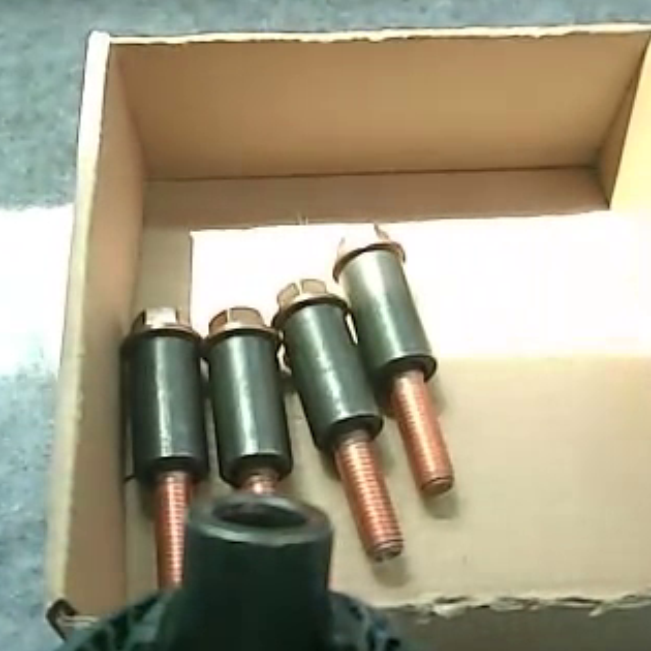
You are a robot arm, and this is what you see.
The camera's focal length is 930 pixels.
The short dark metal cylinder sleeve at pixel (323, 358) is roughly 1.6 centimeters across.
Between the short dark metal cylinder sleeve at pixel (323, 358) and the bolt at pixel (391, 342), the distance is 1.8 centimeters.
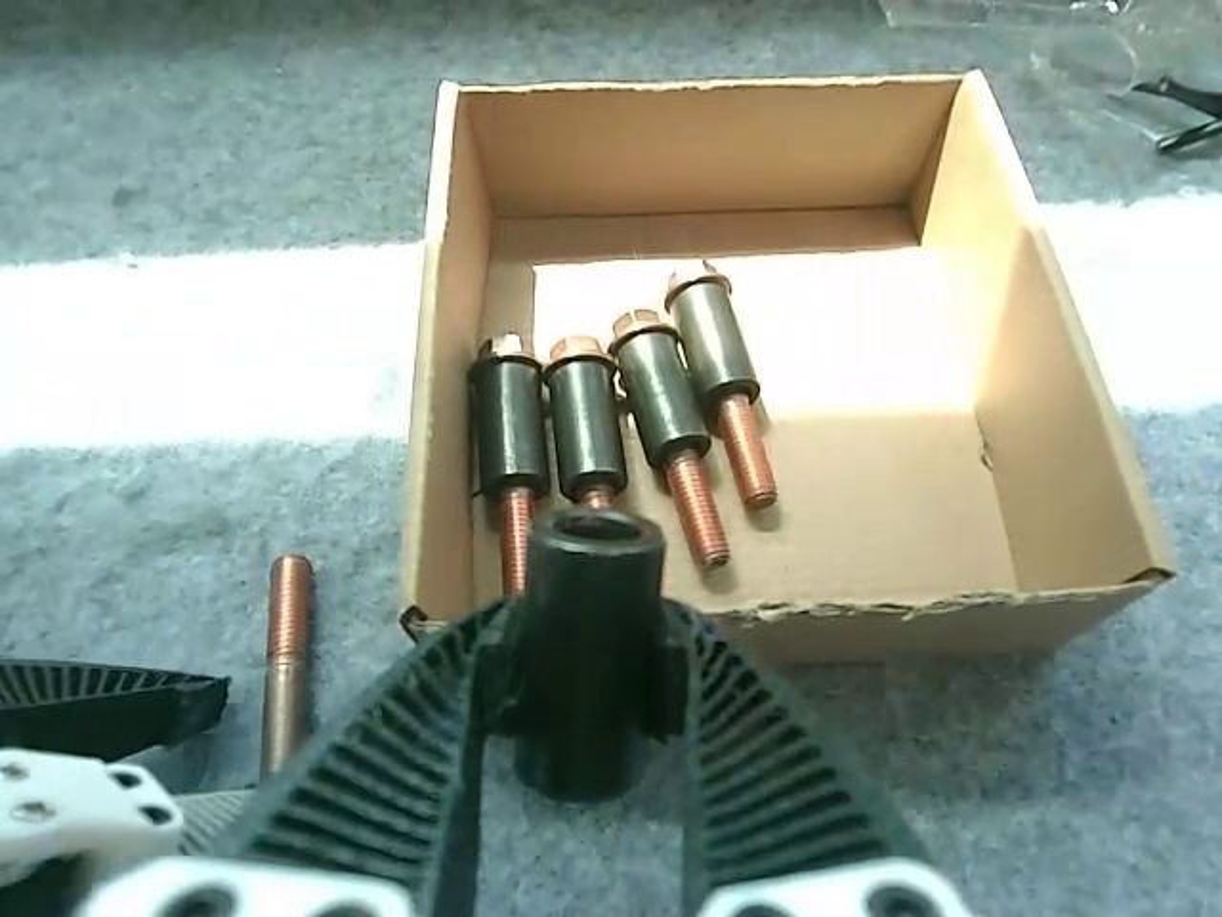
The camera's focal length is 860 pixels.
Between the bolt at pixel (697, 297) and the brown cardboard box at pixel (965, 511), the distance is 9.3 centimeters.
